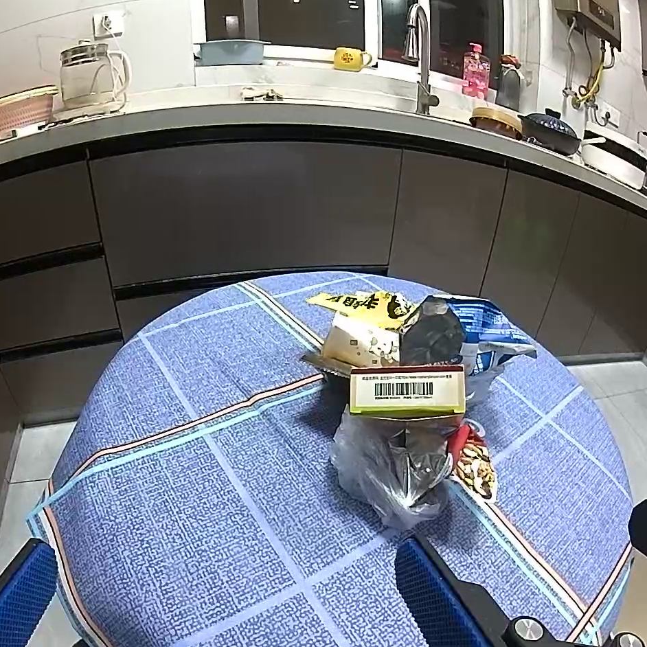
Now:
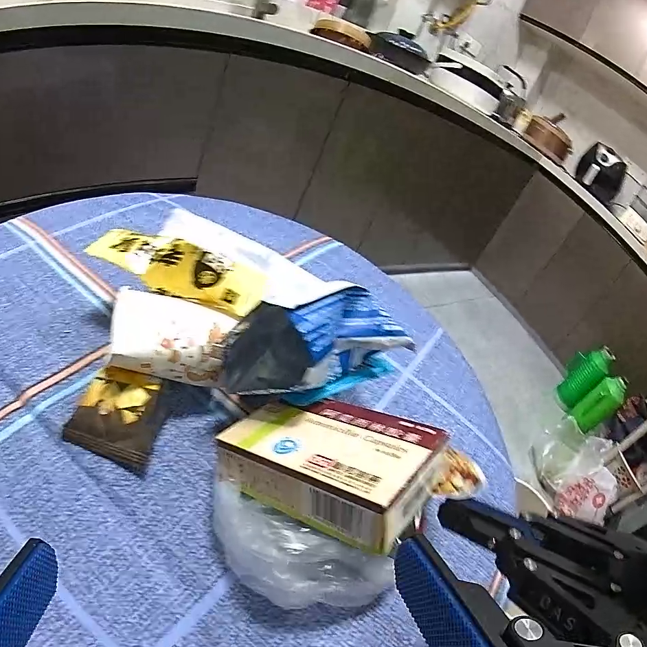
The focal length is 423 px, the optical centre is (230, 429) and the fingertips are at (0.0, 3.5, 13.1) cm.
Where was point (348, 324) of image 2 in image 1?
[488, 332]
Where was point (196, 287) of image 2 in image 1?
[390, 318]
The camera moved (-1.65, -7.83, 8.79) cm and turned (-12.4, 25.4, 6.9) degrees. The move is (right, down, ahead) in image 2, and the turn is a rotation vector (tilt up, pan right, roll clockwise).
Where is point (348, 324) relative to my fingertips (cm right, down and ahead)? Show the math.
Same point in image 1: (488, 332)
Lens distortion: too large to triangulate
Depth by eye ≈ 21.9 cm
Right of the camera ≈ 6.4 cm
Down from the camera ≈ -5.7 cm
From the fingertips = (right, down, depth) − fingertips = (6.4, -5.7, 21.9) − (0.0, 3.5, 13.1) = (6.4, -9.2, 8.8) cm
Between the fingers? no
